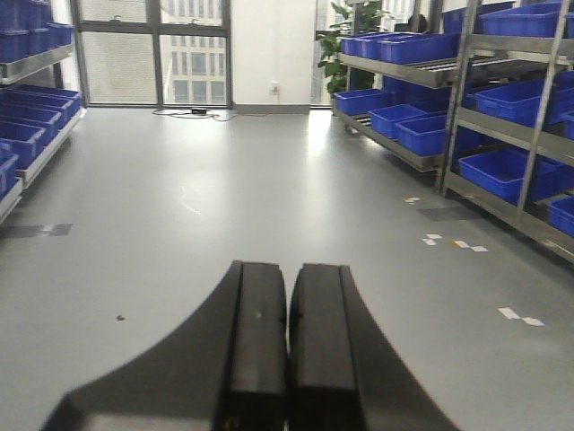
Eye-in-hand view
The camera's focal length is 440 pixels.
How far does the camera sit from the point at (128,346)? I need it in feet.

4.6 feet

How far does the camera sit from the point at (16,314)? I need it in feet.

5.0 feet

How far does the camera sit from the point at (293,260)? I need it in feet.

6.3 feet

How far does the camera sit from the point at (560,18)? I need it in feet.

5.9 feet

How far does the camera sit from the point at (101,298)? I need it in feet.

5.3 feet

